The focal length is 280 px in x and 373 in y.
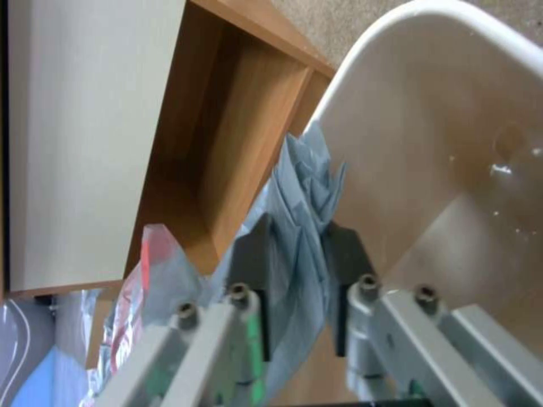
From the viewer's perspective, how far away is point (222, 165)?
2.089 ft

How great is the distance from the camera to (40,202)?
35.3cm

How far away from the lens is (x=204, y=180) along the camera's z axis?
69.8 centimetres

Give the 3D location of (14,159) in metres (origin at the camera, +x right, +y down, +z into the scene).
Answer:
(-0.293, -0.039, 0.312)

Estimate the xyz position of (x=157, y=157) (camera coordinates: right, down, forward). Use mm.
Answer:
(-306, -94, 736)

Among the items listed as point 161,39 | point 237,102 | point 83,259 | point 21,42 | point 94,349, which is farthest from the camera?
point 94,349

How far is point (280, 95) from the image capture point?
504 mm

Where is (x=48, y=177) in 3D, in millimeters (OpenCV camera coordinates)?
(-282, -26, 344)

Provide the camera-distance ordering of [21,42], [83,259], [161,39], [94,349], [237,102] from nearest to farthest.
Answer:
[21,42] < [161,39] < [83,259] < [237,102] < [94,349]

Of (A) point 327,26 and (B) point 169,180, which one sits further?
(B) point 169,180

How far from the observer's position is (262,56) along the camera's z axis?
21.37 inches

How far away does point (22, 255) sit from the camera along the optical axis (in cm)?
37.3

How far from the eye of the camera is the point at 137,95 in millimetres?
350

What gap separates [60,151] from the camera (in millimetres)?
336

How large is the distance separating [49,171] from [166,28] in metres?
0.199

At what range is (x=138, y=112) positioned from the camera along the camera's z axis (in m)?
0.362

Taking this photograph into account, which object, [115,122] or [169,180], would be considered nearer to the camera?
[115,122]

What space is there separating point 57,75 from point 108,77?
0.048 meters

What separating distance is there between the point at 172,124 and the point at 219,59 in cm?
18.2

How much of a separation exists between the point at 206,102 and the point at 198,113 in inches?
1.74

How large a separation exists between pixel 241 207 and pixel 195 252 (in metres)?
0.128

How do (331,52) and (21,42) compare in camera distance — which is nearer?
(21,42)

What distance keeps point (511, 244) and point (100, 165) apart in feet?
1.679
